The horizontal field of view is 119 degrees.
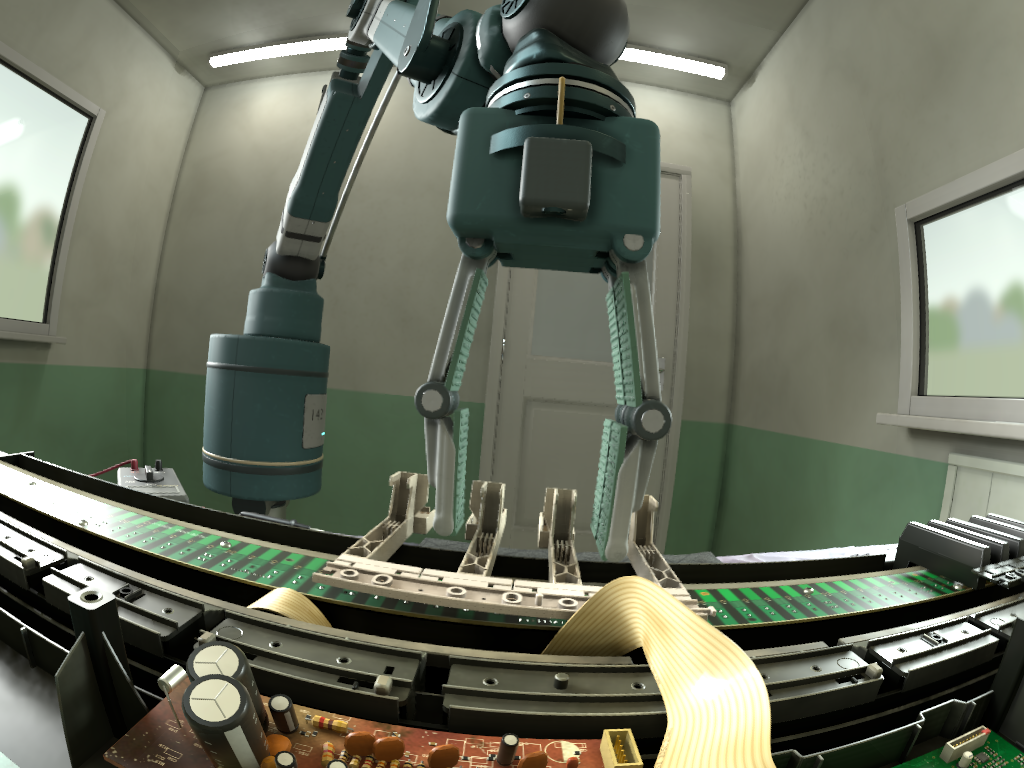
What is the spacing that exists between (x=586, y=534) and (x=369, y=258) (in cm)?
167.7

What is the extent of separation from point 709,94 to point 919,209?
1.77 meters

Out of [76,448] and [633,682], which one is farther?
[76,448]

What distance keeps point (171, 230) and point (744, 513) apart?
3.38 metres

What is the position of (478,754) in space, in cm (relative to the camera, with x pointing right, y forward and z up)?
(-0.8, 9.9, -9.3)

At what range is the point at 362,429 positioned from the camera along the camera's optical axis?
7.512ft

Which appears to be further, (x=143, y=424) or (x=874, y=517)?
(x=143, y=424)

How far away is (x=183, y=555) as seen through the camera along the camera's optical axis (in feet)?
0.66

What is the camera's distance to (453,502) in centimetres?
25.2

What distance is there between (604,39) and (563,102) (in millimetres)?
81

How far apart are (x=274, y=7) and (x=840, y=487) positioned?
309.5 cm

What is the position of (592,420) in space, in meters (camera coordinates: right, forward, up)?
(0.361, 2.185, -0.164)

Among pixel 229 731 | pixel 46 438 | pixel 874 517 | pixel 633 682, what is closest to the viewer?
pixel 229 731

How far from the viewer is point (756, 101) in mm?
1966

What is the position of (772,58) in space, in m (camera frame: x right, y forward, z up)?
(1.232, 1.741, 1.539)

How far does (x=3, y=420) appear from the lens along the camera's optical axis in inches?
49.90

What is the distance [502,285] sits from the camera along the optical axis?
2168 mm

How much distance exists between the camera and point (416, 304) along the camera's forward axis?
2290 mm

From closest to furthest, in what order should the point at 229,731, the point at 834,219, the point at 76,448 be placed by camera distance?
the point at 229,731 → the point at 834,219 → the point at 76,448

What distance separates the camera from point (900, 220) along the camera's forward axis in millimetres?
992

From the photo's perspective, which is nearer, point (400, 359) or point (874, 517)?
point (874, 517)

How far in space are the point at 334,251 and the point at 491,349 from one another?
0.95 metres

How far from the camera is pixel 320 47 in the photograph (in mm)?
1982
